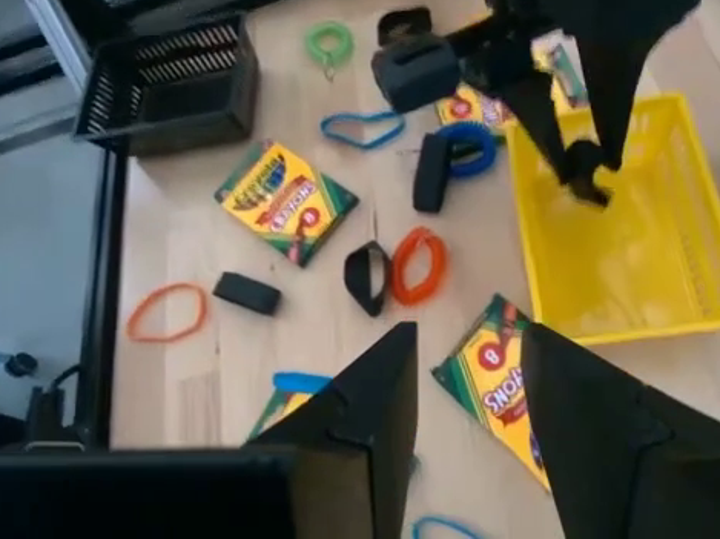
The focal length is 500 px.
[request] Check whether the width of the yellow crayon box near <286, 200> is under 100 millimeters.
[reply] Yes
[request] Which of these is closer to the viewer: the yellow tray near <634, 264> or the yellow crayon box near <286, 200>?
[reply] The yellow tray
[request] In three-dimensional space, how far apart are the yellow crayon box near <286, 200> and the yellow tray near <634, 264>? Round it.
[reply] 27 centimeters
